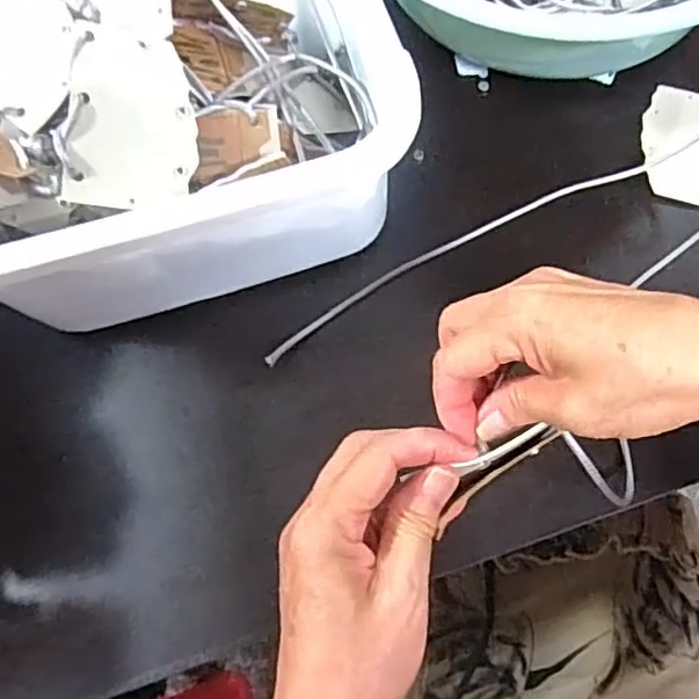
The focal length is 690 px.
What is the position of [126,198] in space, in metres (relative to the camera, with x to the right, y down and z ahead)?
(-0.100, -0.072, 0.337)

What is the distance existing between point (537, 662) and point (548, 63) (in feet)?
1.332

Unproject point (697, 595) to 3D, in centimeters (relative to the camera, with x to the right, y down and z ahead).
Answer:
(24.6, 17.2, 46.3)

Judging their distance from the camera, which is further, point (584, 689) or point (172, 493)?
point (584, 689)

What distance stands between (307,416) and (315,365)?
3.0 centimetres

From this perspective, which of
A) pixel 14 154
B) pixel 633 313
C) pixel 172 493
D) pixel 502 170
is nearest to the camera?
pixel 633 313

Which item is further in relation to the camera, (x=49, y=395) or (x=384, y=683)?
(x=49, y=395)

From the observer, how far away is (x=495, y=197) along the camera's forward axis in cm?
43.0

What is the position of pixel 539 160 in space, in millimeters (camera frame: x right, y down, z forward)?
(127, -125, 432)

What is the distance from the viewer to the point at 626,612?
0.461m

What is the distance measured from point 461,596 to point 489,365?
269mm

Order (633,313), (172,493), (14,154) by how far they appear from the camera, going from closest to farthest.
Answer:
(633,313) < (14,154) < (172,493)

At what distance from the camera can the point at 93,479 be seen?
0.398 meters

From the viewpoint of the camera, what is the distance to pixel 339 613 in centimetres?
26.4

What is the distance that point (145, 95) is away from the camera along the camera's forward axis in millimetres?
340

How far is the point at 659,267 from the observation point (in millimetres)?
398

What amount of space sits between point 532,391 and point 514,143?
0.734ft

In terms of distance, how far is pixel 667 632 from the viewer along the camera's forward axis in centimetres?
44.9

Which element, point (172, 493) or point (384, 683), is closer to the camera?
point (384, 683)

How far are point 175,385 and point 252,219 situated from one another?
0.381 feet

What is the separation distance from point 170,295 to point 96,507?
0.119 m

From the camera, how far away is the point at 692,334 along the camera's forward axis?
0.229 m

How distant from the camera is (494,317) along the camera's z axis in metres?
0.267
